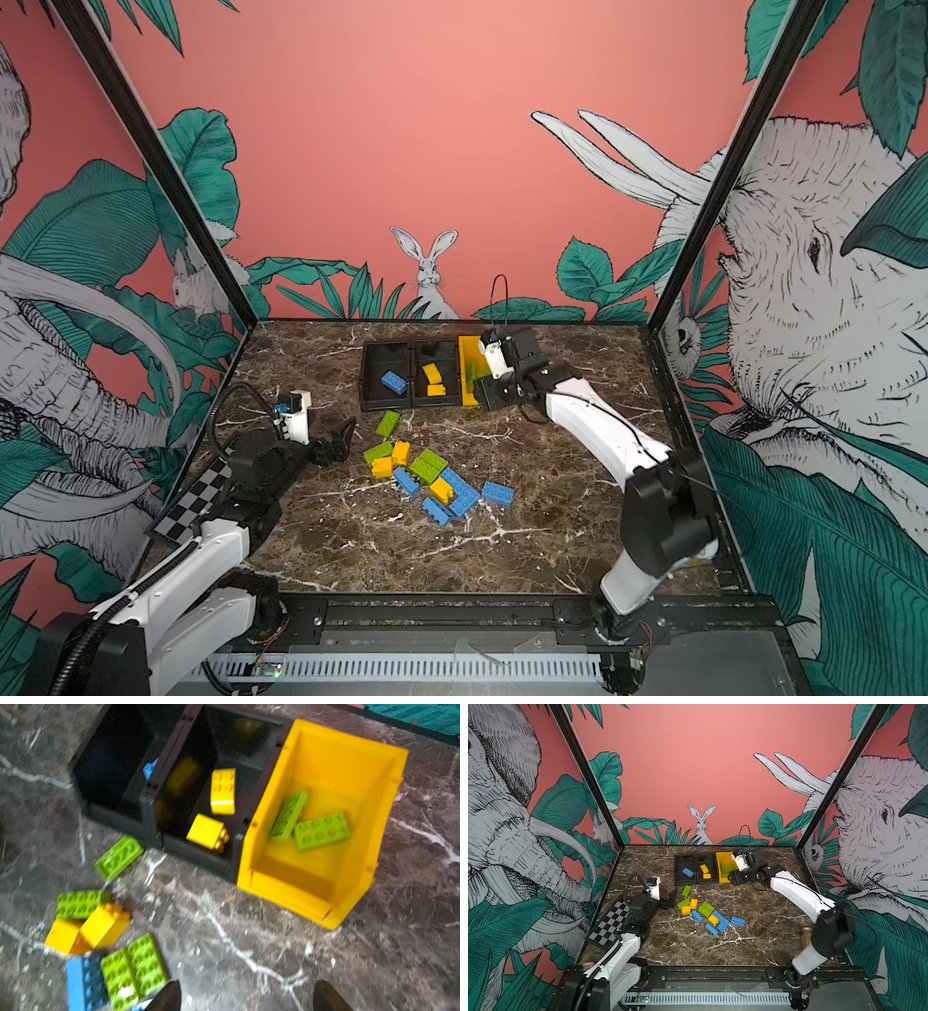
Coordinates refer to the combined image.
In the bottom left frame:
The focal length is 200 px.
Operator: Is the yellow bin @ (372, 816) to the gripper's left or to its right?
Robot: right
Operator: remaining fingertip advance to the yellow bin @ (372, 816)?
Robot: 14.6 centimeters
